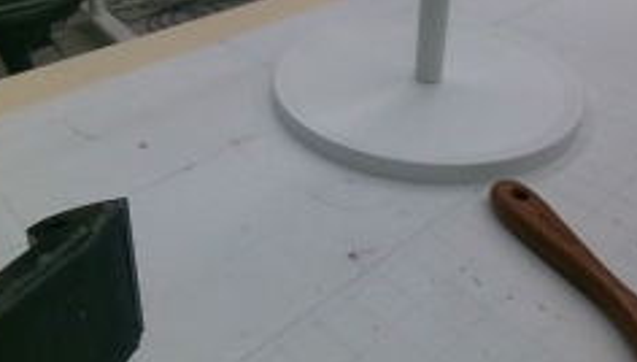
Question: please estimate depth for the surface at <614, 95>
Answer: The surface at <614, 95> has a depth from the camera of 40.3cm.

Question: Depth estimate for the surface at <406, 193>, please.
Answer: The camera depth at the surface at <406, 193> is 31.9cm.

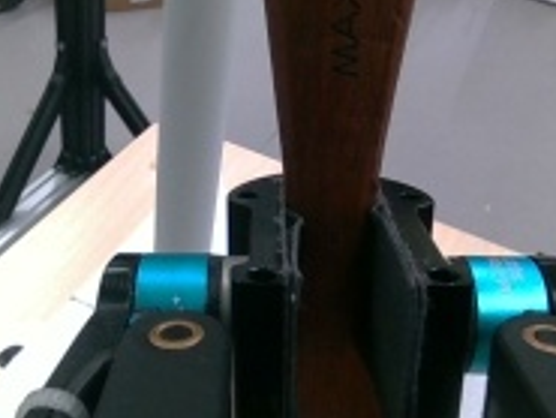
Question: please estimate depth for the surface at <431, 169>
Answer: The surface at <431, 169> has a depth from the camera of 188.3cm.

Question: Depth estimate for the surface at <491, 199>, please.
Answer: The camera depth at the surface at <491, 199> is 181.8cm.

